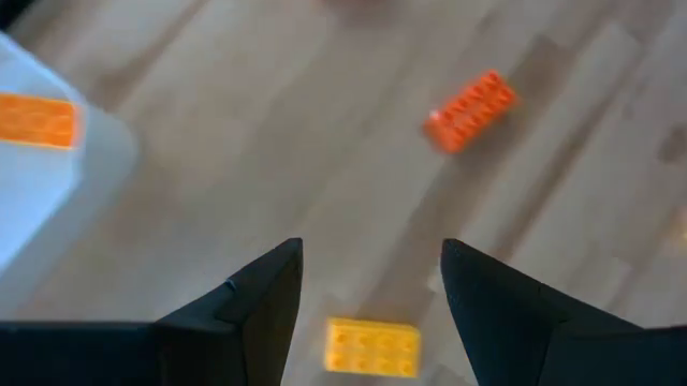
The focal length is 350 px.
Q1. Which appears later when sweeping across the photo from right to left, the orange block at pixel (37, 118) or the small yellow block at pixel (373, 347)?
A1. the orange block

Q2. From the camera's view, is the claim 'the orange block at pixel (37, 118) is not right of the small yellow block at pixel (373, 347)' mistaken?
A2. no

